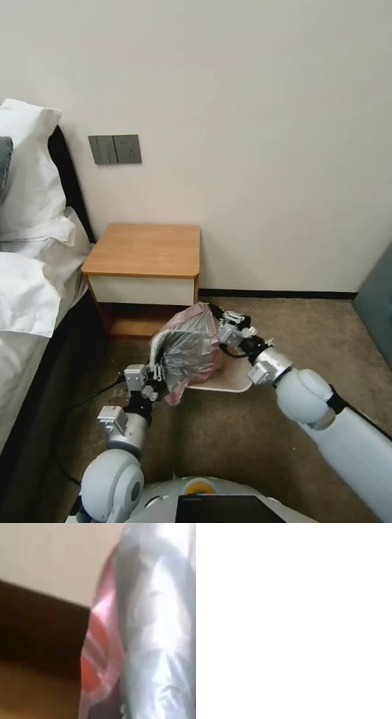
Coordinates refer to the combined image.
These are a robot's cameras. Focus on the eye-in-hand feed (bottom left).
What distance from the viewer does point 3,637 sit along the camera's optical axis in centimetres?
70.1

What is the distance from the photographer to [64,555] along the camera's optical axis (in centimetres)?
36.4

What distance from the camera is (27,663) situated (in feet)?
2.165

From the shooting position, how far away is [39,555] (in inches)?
14.30

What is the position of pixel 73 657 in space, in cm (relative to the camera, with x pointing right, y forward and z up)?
(-5.1, 71.6, -6.2)

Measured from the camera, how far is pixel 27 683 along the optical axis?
0.618m

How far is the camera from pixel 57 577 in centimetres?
37.2

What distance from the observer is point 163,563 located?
11.6 cm

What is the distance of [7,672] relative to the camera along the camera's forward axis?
2.054ft

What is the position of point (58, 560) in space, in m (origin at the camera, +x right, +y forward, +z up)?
(-0.042, 0.366, 0.049)

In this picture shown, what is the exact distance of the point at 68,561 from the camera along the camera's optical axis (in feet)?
1.203

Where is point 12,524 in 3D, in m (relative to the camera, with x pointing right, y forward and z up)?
(-0.088, 0.352, 0.074)

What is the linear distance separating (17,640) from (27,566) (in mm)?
361
